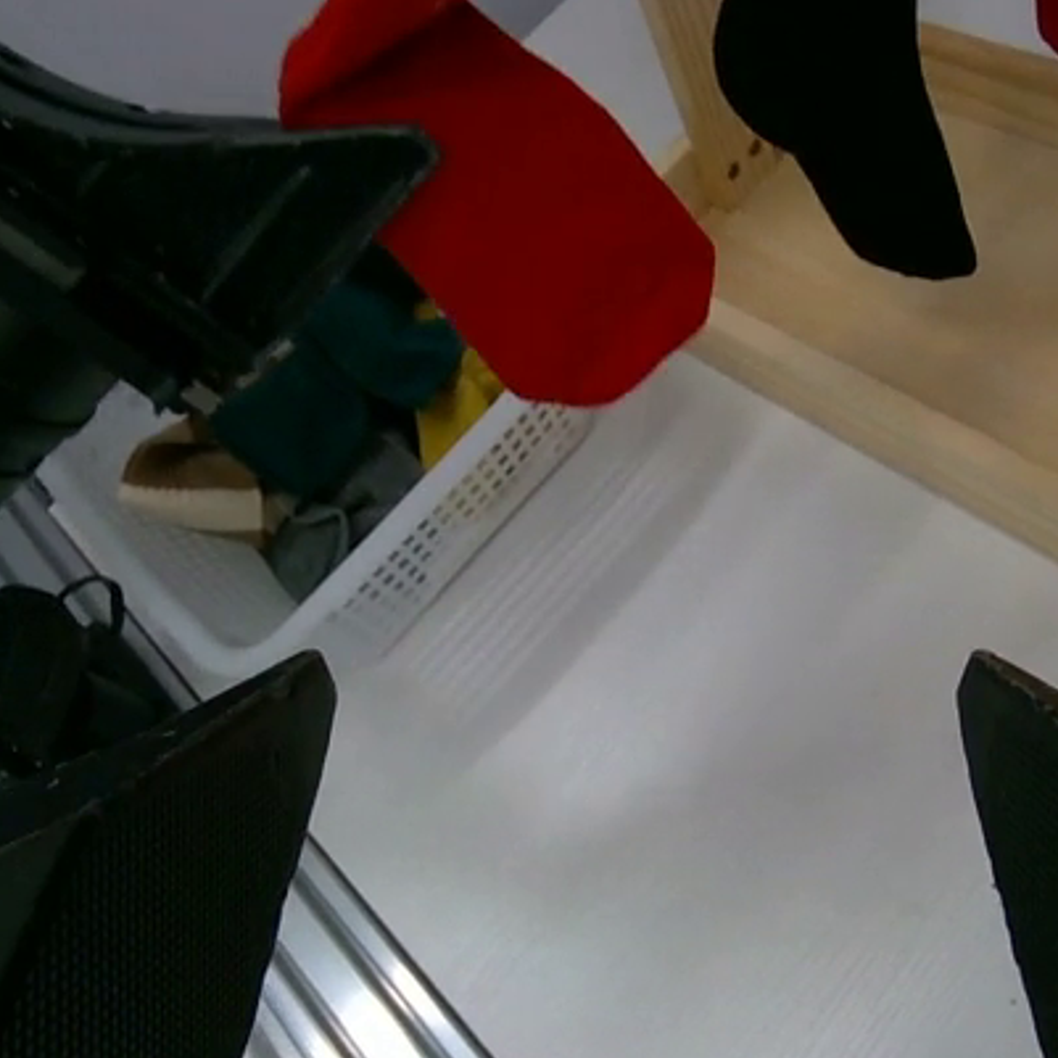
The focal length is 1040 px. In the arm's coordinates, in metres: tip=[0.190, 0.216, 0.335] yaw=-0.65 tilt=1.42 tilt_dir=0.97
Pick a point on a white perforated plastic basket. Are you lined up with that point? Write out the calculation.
White perforated plastic basket: at (201, 592)
Where the gripper would land if it went straight down: (886, 977)
Error right in the picture ≈ -0.320 m
Error up in the picture ≈ 0.184 m
Picture right, in the arm's axes = (cos(yaw), sin(yaw)) = (cos(-0.65), sin(-0.65)) = (0.796, -0.605)
Picture up, in the arm's axes = (-sin(yaw), cos(yaw)) = (0.605, 0.796)
Move = error right × picture right + error up × picture up = -0.320 × (0.796, -0.605) + 0.184 × (0.605, 0.796) = (-0.143, 0.340) m
Target = tip + move = (0.190, 0.216) + (-0.143, 0.340) = (0.047, 0.556) m
Distance to move = √((-0.143)² + 0.340²) = 0.369 m
Lined up (within 0.02 m)? 0.369 ≥ 0.02, so no
